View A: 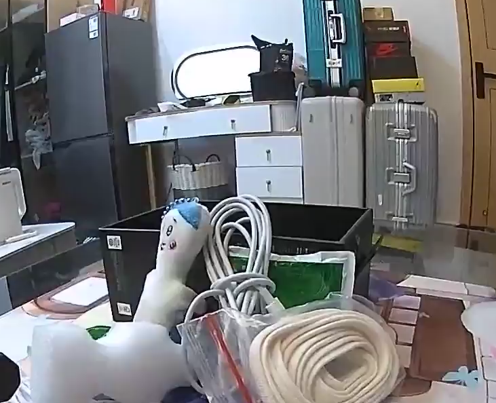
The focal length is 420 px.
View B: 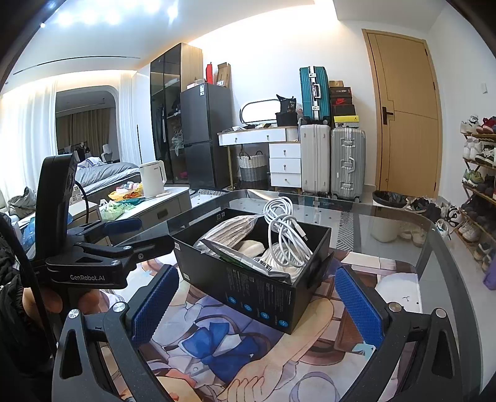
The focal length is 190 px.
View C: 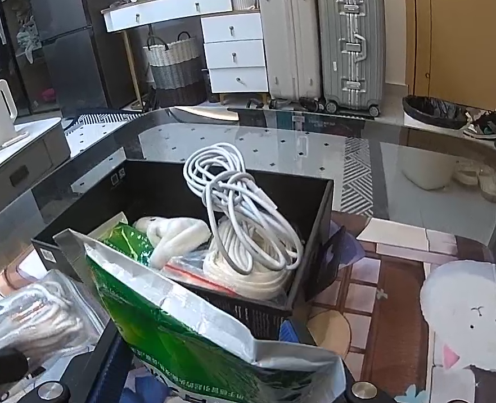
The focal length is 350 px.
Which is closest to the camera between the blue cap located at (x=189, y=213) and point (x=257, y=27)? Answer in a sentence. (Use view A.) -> The closer one is the blue cap located at (x=189, y=213).
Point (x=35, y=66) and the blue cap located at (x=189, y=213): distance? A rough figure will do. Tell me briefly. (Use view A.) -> About 2.9 metres, straight-line.
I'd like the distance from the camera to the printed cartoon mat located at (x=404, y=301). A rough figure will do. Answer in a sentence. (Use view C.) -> The depth is 0.2 metres.
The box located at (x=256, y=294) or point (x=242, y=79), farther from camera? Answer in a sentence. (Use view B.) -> Point (x=242, y=79) is further away.
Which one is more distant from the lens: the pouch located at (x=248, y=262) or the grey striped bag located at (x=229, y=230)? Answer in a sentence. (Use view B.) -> The farther one is the grey striped bag.
